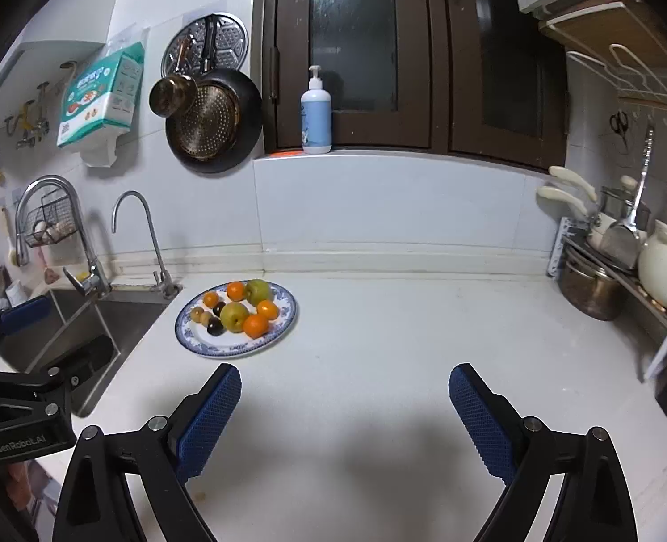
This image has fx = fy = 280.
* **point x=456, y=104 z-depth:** 48.1 centimeters
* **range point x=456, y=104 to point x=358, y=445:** 64.6 centimeters
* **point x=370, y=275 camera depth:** 58.6 centimeters
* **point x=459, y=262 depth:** 56.9 centimeters
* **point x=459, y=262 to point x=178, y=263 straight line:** 67.0 centimeters
